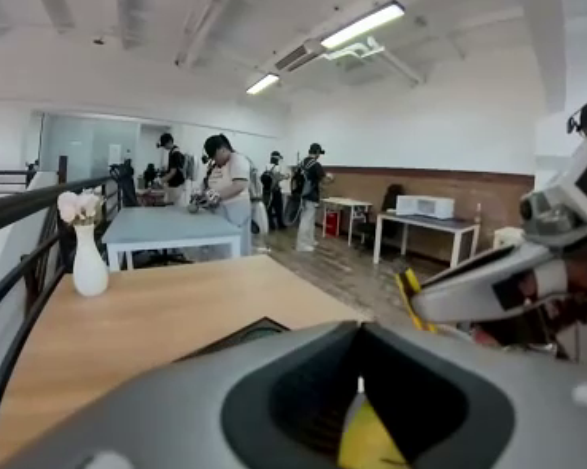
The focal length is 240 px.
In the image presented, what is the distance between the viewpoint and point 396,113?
3281 mm

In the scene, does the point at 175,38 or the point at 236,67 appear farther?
the point at 236,67

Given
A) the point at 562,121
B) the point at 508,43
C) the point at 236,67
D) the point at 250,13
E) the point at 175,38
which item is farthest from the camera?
the point at 236,67

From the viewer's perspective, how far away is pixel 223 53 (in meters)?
3.868

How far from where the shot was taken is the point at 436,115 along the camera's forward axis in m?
2.749

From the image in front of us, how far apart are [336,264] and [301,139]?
3412 millimetres

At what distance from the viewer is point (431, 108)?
2790 mm

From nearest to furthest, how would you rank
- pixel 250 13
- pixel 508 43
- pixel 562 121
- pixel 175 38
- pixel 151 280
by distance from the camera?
1. pixel 151 280
2. pixel 562 121
3. pixel 508 43
4. pixel 250 13
5. pixel 175 38

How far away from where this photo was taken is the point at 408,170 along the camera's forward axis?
3.350m

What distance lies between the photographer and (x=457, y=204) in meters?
2.781

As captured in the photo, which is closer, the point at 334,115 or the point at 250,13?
the point at 250,13

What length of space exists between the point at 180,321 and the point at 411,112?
12.575 feet

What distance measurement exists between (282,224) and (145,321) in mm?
4645

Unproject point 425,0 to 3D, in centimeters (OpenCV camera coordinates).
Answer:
(129.0, -256.2, 161.2)

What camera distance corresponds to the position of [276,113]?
565.4 cm

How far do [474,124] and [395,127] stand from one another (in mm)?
1292

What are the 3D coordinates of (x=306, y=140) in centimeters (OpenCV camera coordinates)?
(23.3, -211.6, 519.6)

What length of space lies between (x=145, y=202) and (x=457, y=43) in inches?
201.97

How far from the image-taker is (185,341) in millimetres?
544

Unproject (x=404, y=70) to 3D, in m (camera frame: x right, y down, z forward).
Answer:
(1.434, -2.256, 2.573)

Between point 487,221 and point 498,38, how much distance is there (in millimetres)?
2463

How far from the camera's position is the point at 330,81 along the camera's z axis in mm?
4163

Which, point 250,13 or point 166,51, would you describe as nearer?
point 250,13
